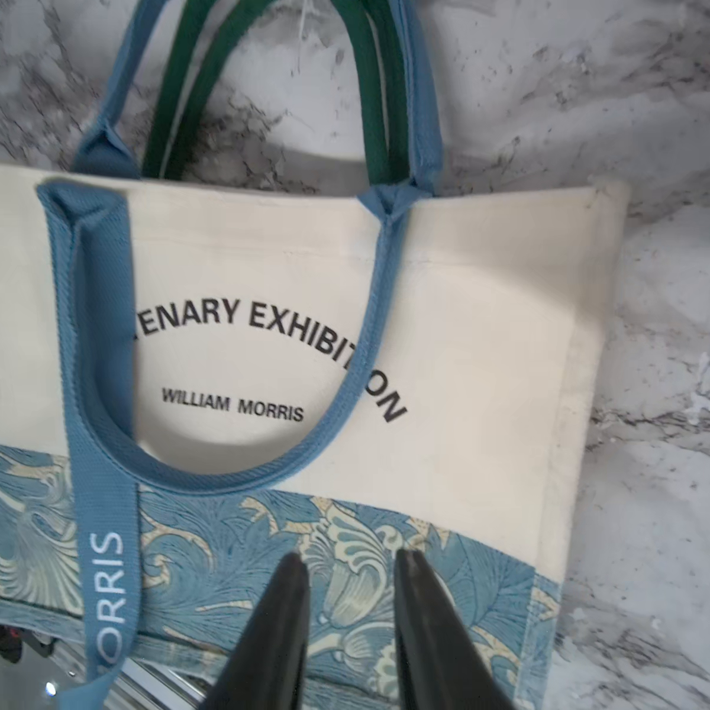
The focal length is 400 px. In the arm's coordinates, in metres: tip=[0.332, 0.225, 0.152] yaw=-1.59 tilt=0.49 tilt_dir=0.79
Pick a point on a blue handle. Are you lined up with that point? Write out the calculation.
Blue handle: at (97, 344)
Spot straight below the gripper: (419, 444)
Error right in the image ~ -0.157 m
Error up in the image ~ 0.039 m
Image right, in the arm's axes = (cos(yaw), sin(yaw)) = (cos(-1.59), sin(-1.59)) = (-0.019, -1.000)
Image up, in the arm's axes = (-sin(yaw), cos(yaw)) = (1.000, -0.019)
Move = error right * image right + error up * image up = -0.157 * (-0.019, -1.000) + 0.039 * (1.000, -0.019) = (0.042, 0.156) m
Goal = tip + move = (0.332, 0.225) + (0.042, 0.156) = (0.374, 0.381) m
Length of the move = sqrt(0.042**2 + 0.156**2) = 0.162 m
Lined up (within 0.02 m)? 0.162 >= 0.02, so no
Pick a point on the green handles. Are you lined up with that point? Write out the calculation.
Green handles: at (377, 92)
Spot straight below the gripper: (419, 444)
Error right in the image ~ -0.034 m
Error up in the image ~ 0.161 m
Image right, in the arm's axes = (cos(yaw), sin(yaw)) = (cos(-1.59), sin(-1.59)) = (-0.019, -1.000)
Image up, in the arm's axes = (-sin(yaw), cos(yaw)) = (1.000, -0.019)
Move = error right * image right + error up * image up = -0.034 * (-0.019, -1.000) + 0.161 * (1.000, -0.019) = (0.162, 0.031) m
Goal = tip + move = (0.332, 0.225) + (0.162, 0.031) = (0.494, 0.256) m
Length of the move = sqrt(0.162**2 + 0.031**2) = 0.165 m
Lined up (within 0.02 m)? 0.165 >= 0.02, so no
